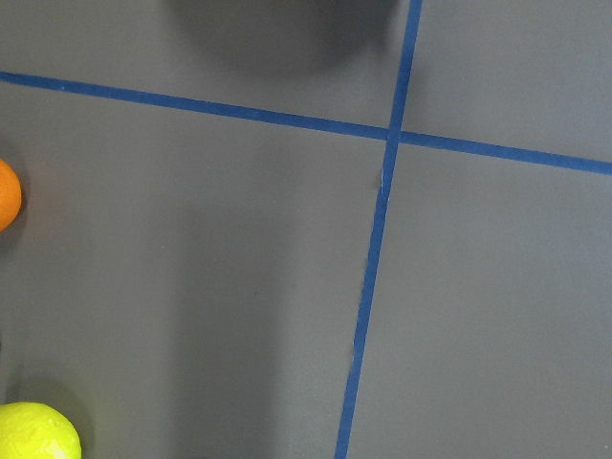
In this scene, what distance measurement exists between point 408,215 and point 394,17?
0.547ft

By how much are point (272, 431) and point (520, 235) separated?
0.265 meters

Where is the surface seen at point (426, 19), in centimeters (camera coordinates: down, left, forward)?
(-17.5, -10.0, 37.0)

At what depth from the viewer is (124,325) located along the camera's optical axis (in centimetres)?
37.9

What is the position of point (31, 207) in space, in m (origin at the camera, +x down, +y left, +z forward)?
(-0.018, 0.240, 0.383)

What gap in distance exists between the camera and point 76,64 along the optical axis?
1.252 ft

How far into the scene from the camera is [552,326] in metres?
0.365

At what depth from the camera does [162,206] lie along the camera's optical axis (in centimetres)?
37.8

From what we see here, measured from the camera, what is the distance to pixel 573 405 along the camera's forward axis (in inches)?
14.33

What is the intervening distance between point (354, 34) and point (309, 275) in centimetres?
20.7

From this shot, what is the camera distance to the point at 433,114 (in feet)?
1.212

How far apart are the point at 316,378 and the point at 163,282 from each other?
6.03 inches

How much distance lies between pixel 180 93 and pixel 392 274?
0.779 feet

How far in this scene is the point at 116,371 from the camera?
0.380m

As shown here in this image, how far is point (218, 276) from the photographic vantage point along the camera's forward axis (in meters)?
0.376

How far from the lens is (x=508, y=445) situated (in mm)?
366

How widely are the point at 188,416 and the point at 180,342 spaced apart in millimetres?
63

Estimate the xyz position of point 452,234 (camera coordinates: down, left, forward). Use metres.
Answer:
(0.006, -0.121, 0.369)
